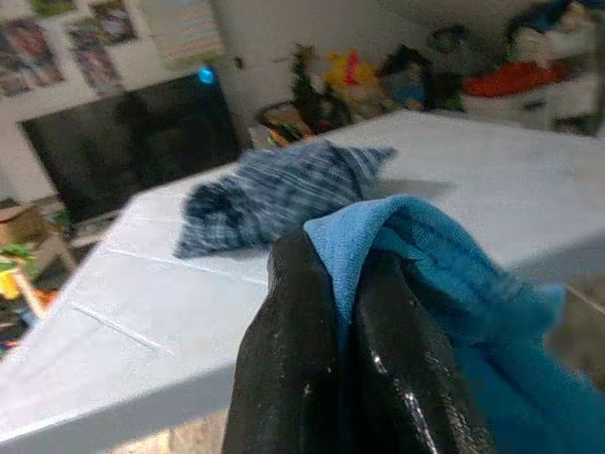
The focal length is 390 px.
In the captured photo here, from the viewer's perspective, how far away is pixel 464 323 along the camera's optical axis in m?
0.092

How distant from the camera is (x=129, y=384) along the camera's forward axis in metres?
0.281

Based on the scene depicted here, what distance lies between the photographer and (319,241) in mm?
83

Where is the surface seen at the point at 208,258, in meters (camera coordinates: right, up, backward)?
(-0.112, -0.038, -0.447)

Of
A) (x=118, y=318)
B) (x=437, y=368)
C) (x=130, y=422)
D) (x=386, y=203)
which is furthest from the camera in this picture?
(x=118, y=318)

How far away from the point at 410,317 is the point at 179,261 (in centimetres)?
43.5

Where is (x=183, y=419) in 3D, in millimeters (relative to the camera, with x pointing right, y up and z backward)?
(-91, -145, -288)

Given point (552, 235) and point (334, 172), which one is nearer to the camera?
point (552, 235)

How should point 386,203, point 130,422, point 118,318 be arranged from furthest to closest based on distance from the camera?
point 118,318 > point 130,422 > point 386,203

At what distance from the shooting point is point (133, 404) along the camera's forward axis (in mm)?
276

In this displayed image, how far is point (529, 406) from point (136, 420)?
274 mm

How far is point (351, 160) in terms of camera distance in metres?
0.429

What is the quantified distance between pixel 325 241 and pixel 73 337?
15.12 inches

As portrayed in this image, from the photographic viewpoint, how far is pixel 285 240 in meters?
0.085

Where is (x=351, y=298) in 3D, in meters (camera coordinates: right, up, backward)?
(0.008, -0.013, -0.068)

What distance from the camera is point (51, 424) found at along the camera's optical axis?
270mm

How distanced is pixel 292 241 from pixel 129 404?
26.0 centimetres

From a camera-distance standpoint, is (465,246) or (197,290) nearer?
(465,246)

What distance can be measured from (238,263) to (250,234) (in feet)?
0.135

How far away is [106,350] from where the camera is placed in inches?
13.09

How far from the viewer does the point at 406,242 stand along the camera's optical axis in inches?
3.49

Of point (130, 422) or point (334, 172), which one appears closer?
point (130, 422)

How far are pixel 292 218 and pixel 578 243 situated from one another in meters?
0.262
